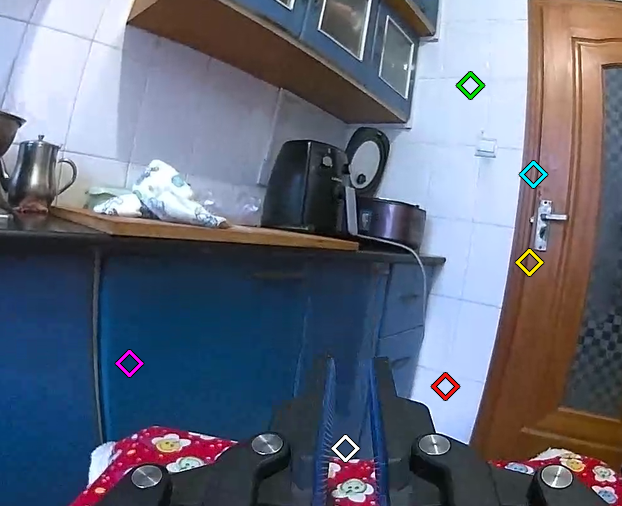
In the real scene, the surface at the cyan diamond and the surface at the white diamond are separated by four feet, point to point.
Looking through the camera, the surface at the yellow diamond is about four feet away.
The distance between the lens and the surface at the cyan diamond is four feet.
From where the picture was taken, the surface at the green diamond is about five feet away.
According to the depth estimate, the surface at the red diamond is five feet from the camera.
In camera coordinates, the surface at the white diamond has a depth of four feet.
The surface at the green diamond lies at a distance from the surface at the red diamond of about four feet.
